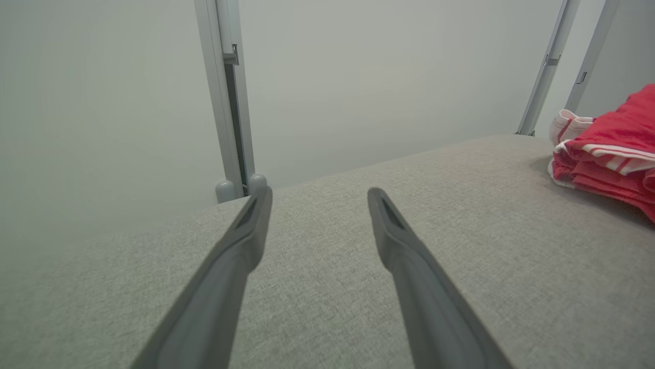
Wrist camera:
Report the point-to-point distance between pixel [127, 306] and pixel [361, 182]. (in cm)
23.3 centimetres

Taking 13 centimetres as the threshold, is pixel [208, 217] beyond it from the camera? Return a boolean.
true

Pixel [361, 182] and pixel [100, 57]: how much farther off is the second one, in cm?
7.2 centimetres

What is the depth value of pixel [393, 50], in cm?
59.6 centimetres

Of pixel [127, 306] and pixel [189, 78], is the latter farther from the camera? Return a boolean.
true

Estimate the camera's range to pixel [597, 16]. (in cm)
68.9 centimetres

How far apart, point to point, are pixel [597, 16] and pixel [208, 217], in cm?
113.6 centimetres

